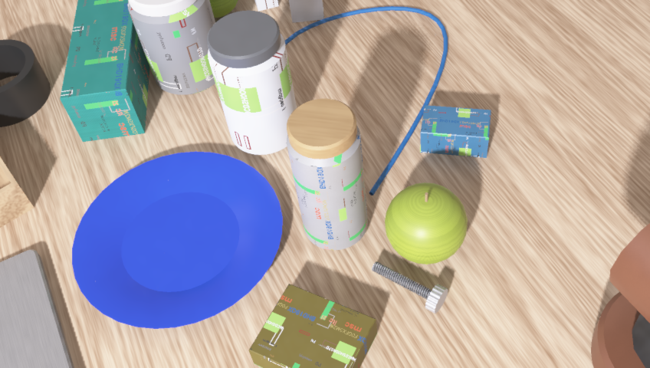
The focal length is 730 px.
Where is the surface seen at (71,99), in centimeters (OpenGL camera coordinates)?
(-26.2, 8.8, -75.6)

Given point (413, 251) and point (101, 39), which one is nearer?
point (413, 251)

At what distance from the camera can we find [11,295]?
67.7cm

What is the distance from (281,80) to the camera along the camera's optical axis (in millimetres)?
703

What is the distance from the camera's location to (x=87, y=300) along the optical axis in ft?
2.168

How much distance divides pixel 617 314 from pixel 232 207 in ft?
1.193

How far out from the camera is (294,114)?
59.7 centimetres

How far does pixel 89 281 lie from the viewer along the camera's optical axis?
2.215 feet

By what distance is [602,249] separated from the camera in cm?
66.1

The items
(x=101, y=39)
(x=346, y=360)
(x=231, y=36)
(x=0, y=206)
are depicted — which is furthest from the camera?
(x=101, y=39)

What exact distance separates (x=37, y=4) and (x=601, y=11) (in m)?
0.719

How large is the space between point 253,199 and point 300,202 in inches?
3.36

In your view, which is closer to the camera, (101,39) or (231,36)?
(231,36)

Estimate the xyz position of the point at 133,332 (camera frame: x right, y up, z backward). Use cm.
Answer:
(-17.1, -13.3, -65.5)

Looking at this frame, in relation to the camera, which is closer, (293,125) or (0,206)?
(293,125)

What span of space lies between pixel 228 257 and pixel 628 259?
0.354 meters

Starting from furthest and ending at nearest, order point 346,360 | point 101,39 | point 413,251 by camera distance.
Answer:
point 101,39
point 413,251
point 346,360

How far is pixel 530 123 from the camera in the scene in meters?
0.762

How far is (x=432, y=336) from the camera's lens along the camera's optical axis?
62.4 centimetres

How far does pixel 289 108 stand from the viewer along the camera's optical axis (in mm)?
737

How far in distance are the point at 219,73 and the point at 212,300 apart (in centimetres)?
20.9

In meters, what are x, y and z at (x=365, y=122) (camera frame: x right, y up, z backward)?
(0.043, 0.066, -0.786)

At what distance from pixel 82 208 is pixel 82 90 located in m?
0.122
